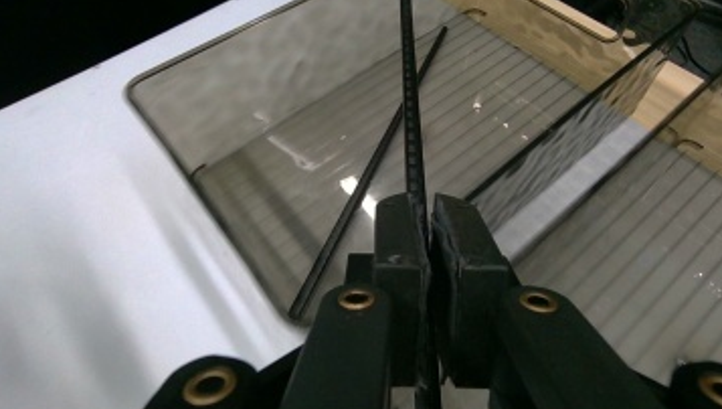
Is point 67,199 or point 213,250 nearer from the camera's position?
point 213,250

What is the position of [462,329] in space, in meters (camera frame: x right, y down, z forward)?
(0.017, 0.020, 0.072)

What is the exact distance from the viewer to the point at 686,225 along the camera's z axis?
23.6cm

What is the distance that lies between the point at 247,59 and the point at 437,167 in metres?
0.13

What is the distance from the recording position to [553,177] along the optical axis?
0.25 m

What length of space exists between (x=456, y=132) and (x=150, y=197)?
0.20 metres

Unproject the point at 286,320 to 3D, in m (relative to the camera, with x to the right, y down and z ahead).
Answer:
(-0.038, 0.060, 0.230)

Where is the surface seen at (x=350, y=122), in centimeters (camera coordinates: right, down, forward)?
(-0.6, -5.5, 29.3)

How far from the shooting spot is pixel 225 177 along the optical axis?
0.28 meters

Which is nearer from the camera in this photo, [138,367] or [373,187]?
[138,367]

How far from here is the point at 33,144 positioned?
0.31m

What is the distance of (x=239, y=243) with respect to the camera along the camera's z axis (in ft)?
0.83

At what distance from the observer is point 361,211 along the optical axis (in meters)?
0.26

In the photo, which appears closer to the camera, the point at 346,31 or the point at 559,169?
the point at 559,169

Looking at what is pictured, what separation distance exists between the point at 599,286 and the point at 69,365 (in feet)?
0.90

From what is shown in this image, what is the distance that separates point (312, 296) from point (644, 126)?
0.23 meters

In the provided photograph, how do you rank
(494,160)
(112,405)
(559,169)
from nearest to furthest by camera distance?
(112,405), (559,169), (494,160)

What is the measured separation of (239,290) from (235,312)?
0.040 ft

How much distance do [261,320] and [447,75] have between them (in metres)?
0.20

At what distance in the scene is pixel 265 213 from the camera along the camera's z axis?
26.3 cm

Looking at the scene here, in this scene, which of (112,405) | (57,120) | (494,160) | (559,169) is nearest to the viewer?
(112,405)

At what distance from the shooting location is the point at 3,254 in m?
0.27

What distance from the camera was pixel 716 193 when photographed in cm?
24.5
